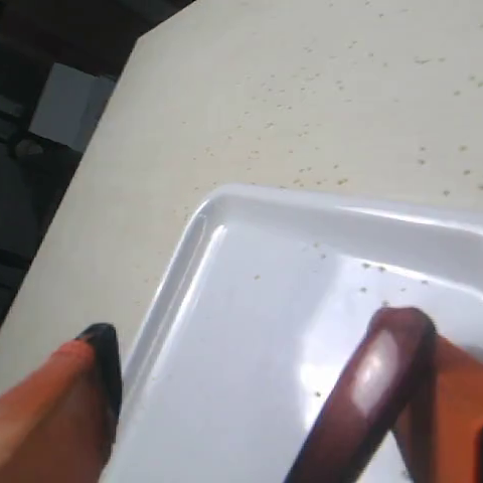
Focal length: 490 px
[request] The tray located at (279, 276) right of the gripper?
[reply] yes
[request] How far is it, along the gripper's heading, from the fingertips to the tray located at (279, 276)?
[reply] About 0.078 m.
